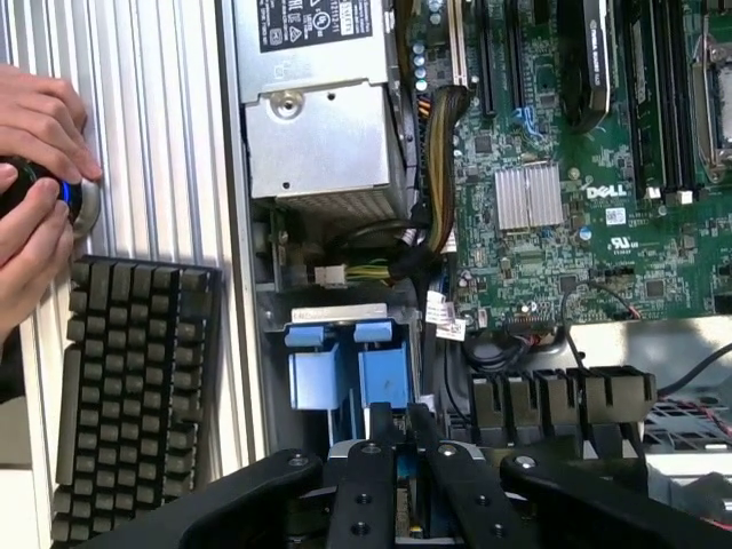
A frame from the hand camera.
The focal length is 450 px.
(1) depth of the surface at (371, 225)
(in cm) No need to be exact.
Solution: Looks like 26 centimeters.
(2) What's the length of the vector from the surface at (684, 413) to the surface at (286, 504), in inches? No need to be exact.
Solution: It comes to 12 inches.
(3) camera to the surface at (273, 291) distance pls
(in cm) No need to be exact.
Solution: Roughly 23 centimeters.
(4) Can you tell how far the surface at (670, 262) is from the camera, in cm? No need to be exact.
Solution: 31 centimeters or so.
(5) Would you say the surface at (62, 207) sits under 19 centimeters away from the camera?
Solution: Nope.
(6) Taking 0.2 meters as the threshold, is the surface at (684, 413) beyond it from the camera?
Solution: Yep.
